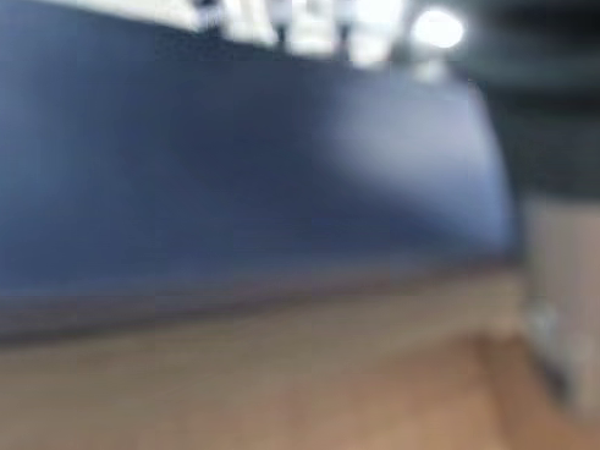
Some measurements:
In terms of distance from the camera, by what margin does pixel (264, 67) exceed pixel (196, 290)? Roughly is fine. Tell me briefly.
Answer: In this image, pixel (264, 67) is behind pixel (196, 290) by roughly 0.03 meters.
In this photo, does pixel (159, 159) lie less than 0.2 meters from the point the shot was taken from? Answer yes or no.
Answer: yes
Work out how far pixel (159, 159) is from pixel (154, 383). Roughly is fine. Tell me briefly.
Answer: Pixel (154, 383) lies at a distance from pixel (159, 159) of about 0.05 meters.
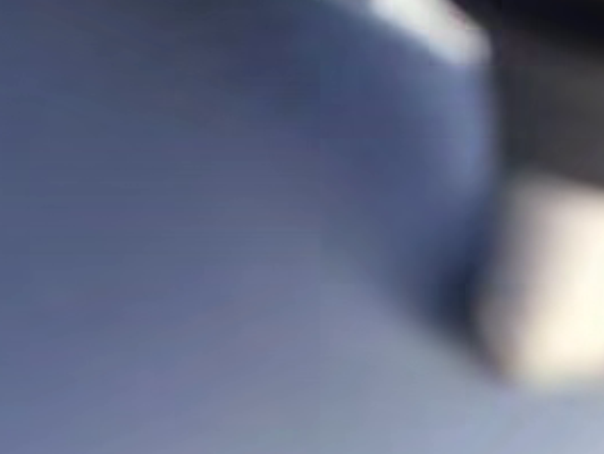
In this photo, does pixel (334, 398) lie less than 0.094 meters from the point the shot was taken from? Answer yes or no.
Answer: no
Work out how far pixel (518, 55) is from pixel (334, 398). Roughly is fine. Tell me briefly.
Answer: Pixel (334, 398) lies at a distance from pixel (518, 55) of about 0.08 meters.
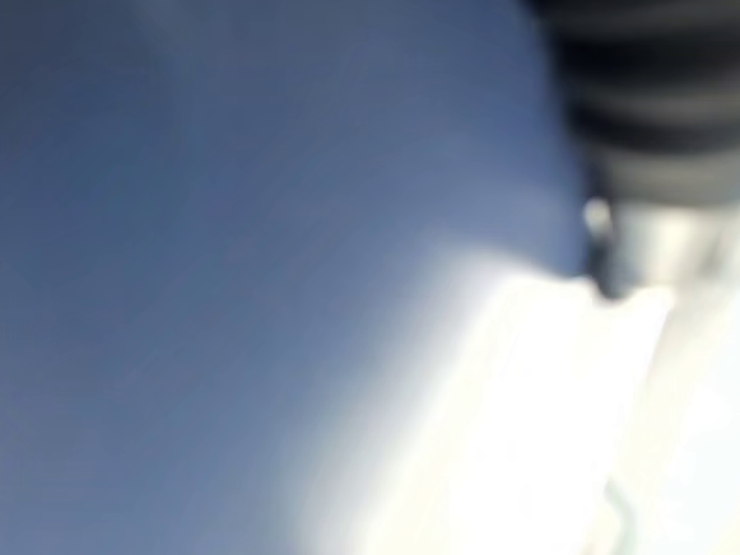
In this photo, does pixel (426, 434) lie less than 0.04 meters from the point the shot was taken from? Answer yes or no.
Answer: no
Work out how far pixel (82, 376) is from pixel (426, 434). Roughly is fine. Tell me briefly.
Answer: Pixel (426, 434) lies at a distance from pixel (82, 376) of about 0.07 meters.
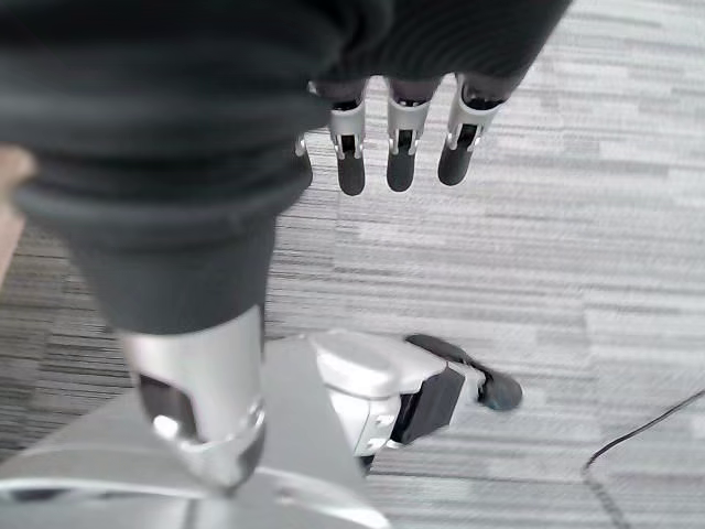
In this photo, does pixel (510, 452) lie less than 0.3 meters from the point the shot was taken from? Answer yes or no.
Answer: no
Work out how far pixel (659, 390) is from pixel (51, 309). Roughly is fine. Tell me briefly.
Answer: Pixel (51, 309) lies at a distance from pixel (659, 390) of about 0.95 meters.
